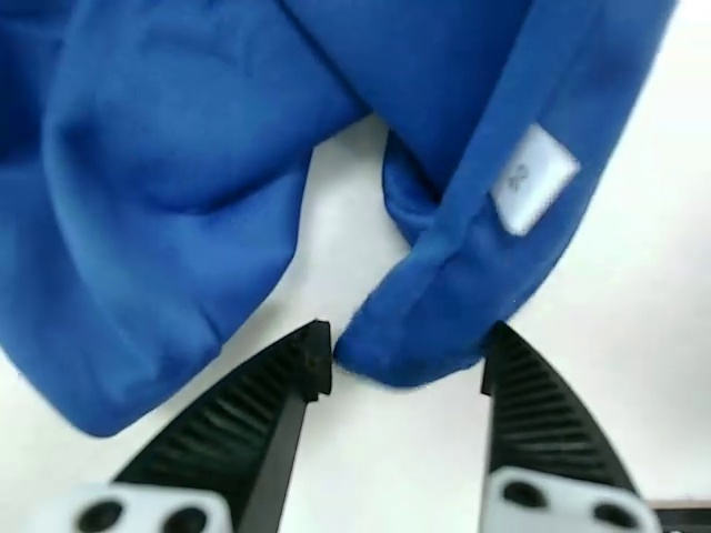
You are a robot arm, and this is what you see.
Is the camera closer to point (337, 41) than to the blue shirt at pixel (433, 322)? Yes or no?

yes

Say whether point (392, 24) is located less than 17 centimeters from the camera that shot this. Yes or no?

yes

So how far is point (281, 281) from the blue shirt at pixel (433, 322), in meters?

I get 0.044 meters.

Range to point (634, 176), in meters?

Estimated at 0.127 meters.

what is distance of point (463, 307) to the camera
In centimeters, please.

The camera is 12.5 centimeters from point (463, 307).

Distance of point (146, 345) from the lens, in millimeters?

112 millimeters, roughly.

